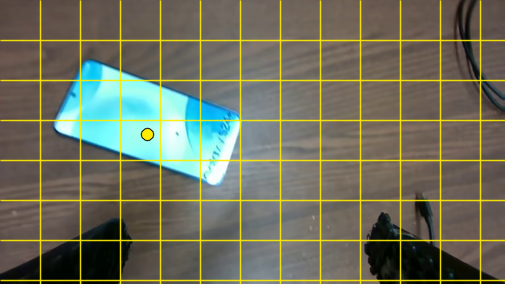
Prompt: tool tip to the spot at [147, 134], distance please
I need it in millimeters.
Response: 179 mm.

